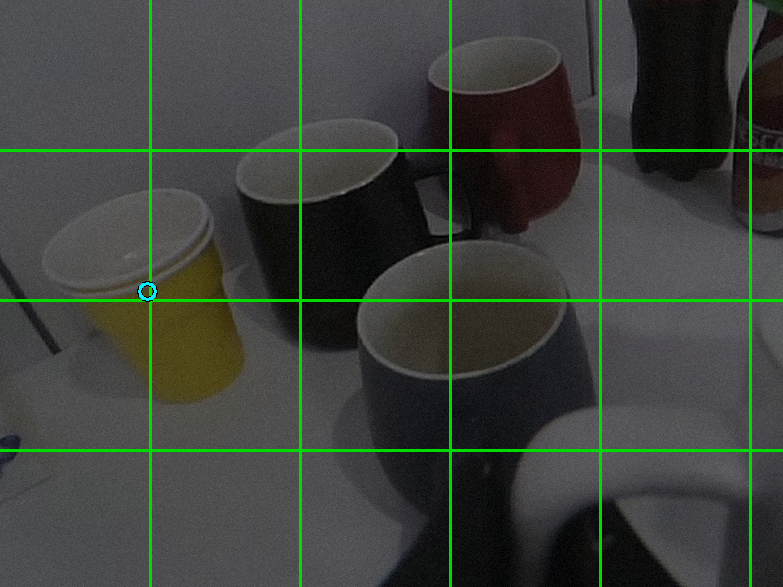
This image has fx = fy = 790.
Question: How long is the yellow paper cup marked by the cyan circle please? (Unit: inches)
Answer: Approximately 3.9 in

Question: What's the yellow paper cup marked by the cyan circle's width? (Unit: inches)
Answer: Approximately 2.4 in

